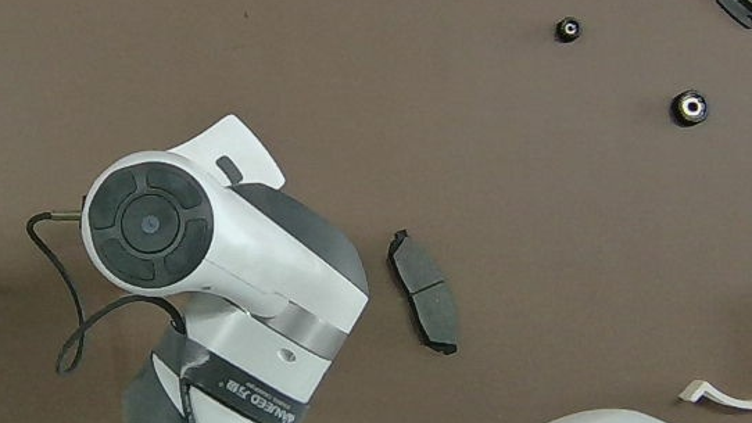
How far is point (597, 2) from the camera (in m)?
0.90
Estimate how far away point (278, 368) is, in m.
0.55
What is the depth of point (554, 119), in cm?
89.4
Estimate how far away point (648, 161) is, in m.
0.89
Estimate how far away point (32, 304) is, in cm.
86.1
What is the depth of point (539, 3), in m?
0.91
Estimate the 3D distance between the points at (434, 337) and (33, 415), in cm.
36.7
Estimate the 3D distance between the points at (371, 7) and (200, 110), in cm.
18.9
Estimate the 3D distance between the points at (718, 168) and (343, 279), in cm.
51.0
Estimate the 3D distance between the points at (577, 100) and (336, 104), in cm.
22.8
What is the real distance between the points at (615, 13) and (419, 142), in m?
0.23
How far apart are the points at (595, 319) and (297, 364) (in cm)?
42.6
